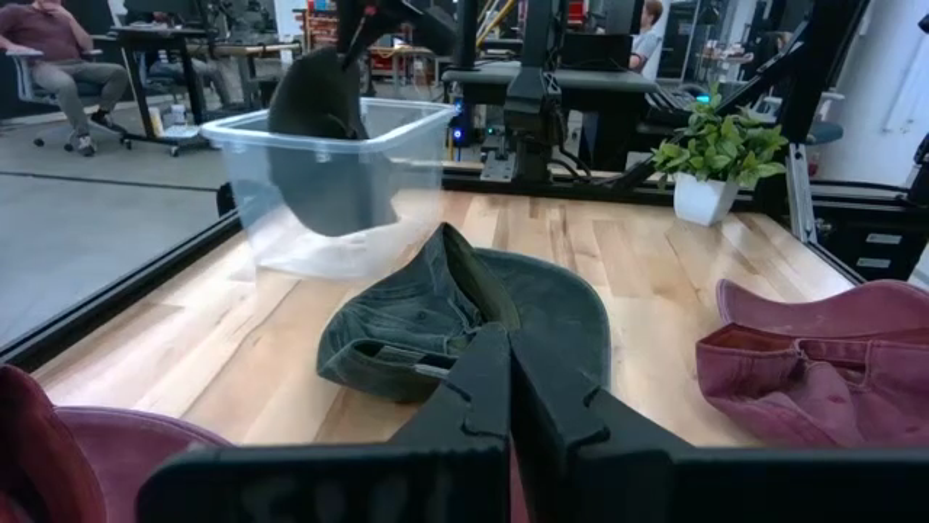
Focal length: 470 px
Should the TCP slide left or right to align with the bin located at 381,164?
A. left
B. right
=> A. left
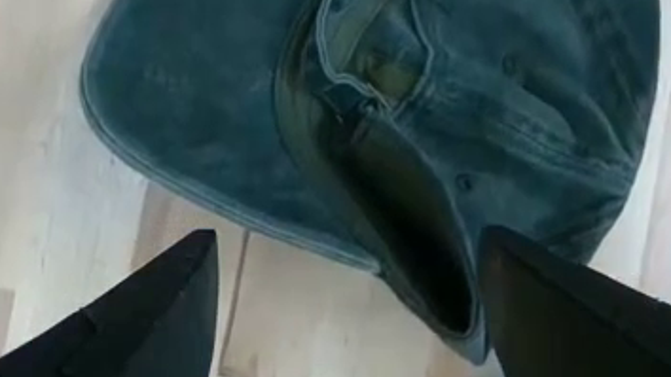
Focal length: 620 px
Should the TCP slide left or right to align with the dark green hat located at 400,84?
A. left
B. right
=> B. right
